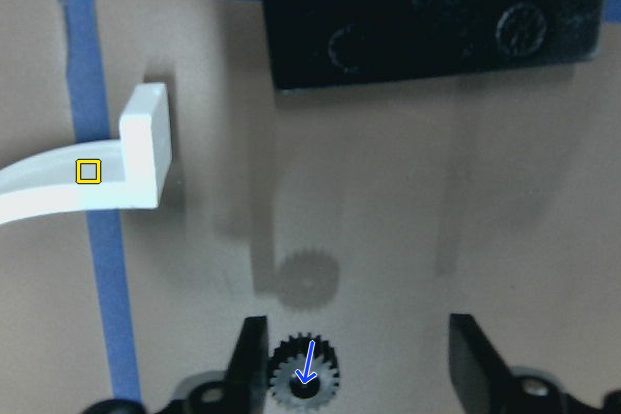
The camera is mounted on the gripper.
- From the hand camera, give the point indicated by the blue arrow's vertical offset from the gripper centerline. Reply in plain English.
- Viewed through the wrist-mounted camera, the point indicated by the blue arrow is displaced vertically from the gripper's boresight by 0.8 cm down.
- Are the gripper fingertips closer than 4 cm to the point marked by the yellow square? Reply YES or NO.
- NO
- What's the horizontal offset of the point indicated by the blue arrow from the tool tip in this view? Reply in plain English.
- The left/right gap between the gripper fingers and the point indicated by the blue arrow measures 1.7 cm to the left.
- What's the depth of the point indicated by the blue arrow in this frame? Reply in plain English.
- The image puts the point indicated by the blue arrow at a depth of 15.0 cm.
